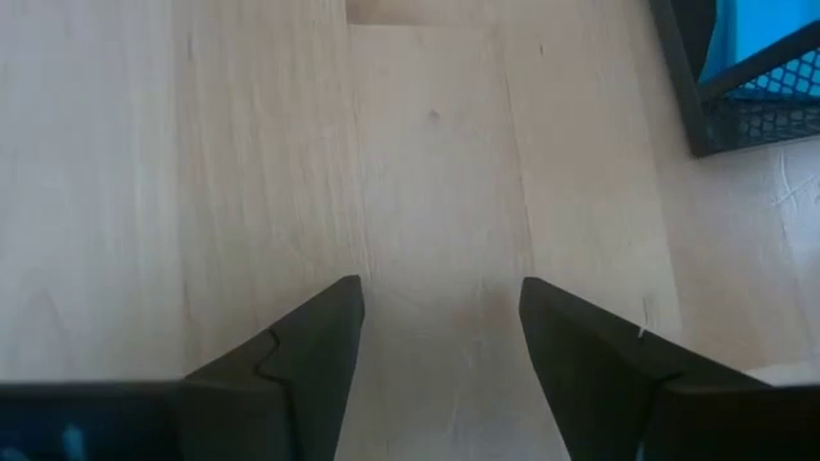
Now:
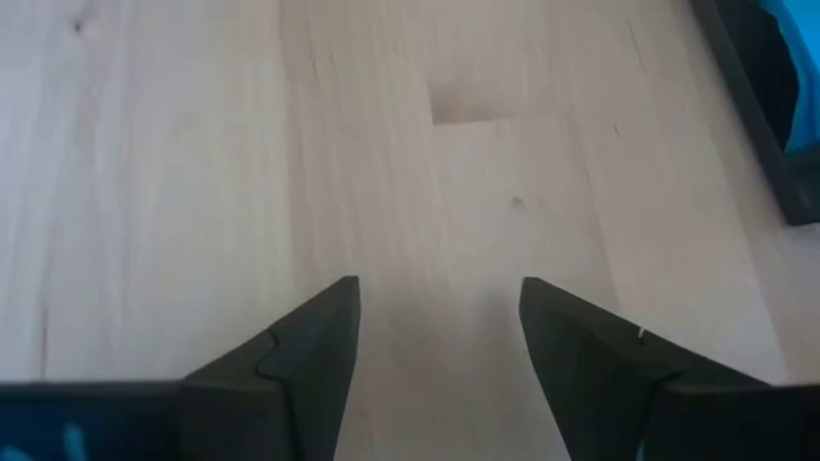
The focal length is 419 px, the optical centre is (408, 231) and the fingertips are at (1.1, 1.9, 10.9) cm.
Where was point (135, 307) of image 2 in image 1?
out of view
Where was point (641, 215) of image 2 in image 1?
[558, 141]
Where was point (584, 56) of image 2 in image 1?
out of view
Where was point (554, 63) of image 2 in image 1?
out of view
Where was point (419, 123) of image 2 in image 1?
[331, 23]
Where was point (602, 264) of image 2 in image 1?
[517, 191]
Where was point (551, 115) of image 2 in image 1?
[476, 26]
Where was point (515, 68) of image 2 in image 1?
out of view
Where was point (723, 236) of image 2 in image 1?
[634, 165]
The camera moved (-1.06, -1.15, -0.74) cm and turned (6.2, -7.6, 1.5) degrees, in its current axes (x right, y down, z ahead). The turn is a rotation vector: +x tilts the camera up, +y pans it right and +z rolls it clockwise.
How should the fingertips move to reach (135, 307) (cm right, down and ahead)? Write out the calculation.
Match in image 1: out of view, so can't triangulate
Depth ≈ 11.3 cm
Right of the camera = (x − centre x) × depth / focal length = (135 − 408) × 11.3 / 419 = -7.4 cm
Down from the camera = (y − centre y) × depth / focal length = (307 − 231) × 11.3 / 419 = 2.0 cm
From the fingertips = (right, down, depth) − fingertips = (-7.4, 2.0, 11.3) − (1.1, 1.9, 10.9) = (-8.5, 0.1, 0.4) cm
Between the fingers? no
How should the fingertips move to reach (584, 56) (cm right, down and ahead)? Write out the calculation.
Match in image 1: out of view, so can't triangulate
Depth ≈ 14.6 cm
Right of the camera = (x − centre x) × depth / focal length = (584 − 408) × 14.6 / 419 = 6.1 cm
Down from the camera = (y − centre y) × depth / focal length = (56 − 231) × 14.6 / 419 = -6.1 cm
From the fingertips = (right, down, depth) − fingertips = (6.1, -6.1, 14.6) − (1.1, 1.9, 10.9) = (5.0, -8.0, 3.7) cm
Between the fingers? no
